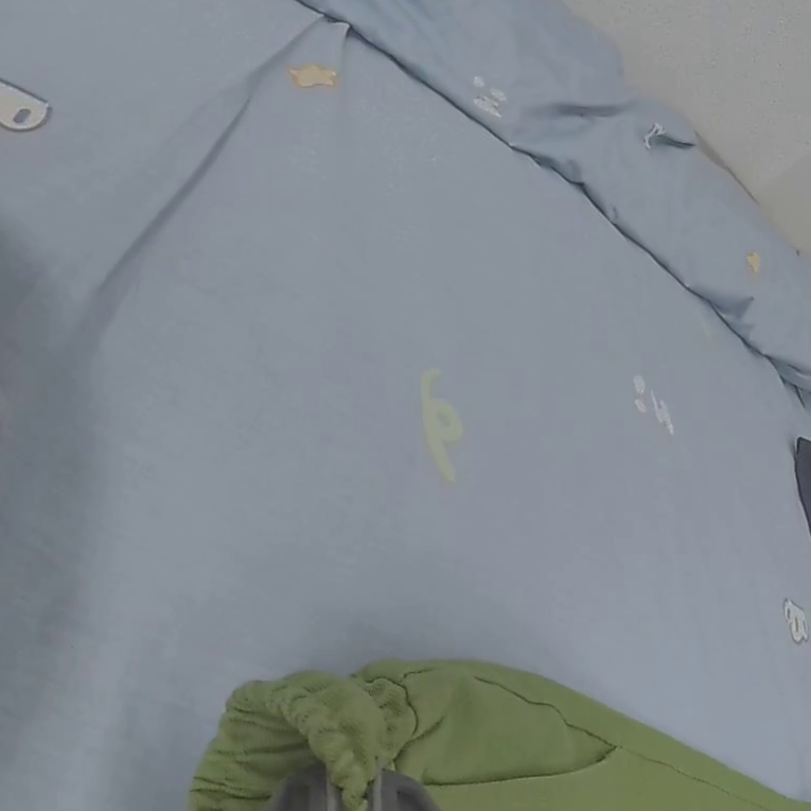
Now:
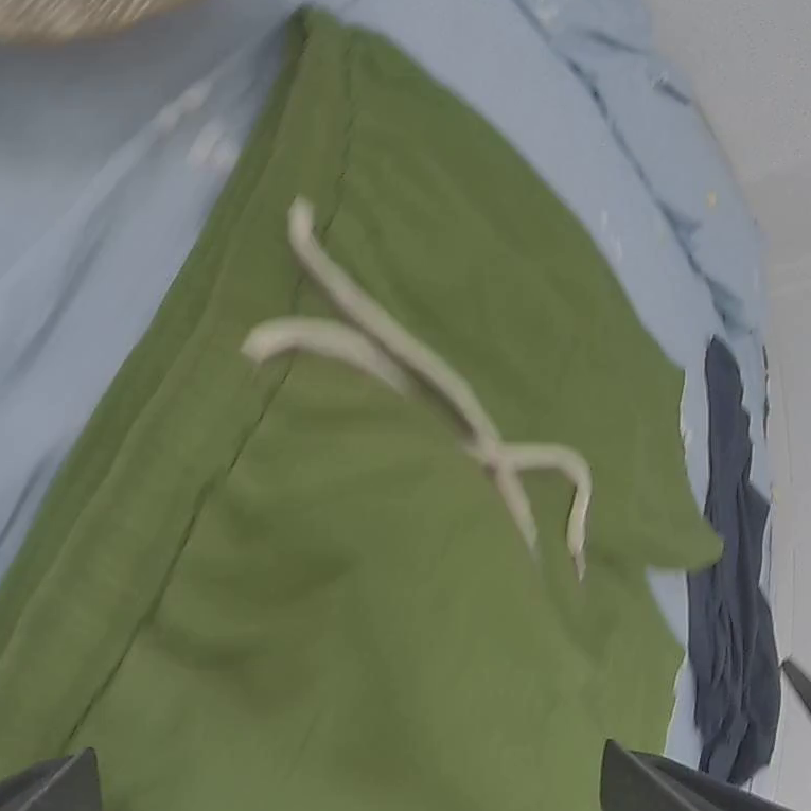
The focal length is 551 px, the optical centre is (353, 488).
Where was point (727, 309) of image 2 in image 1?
[800, 381]
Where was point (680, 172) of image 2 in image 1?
[711, 245]
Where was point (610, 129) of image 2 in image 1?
[613, 225]
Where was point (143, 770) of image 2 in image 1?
out of view
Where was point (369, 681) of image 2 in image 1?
out of view
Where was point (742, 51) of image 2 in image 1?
[719, 55]
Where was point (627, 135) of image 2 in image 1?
[636, 224]
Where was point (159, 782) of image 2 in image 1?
out of view
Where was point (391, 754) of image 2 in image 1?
out of view
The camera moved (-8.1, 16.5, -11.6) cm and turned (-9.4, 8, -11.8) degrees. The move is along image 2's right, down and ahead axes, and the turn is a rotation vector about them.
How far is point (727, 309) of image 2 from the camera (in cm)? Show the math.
In image 1: (800, 381)
Lens distortion: too large to triangulate
Depth by eye ≈ 75.9 cm
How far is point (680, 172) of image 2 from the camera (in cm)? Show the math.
In image 1: (711, 245)
Lens distortion: too large to triangulate
Depth by eye ≈ 61.0 cm
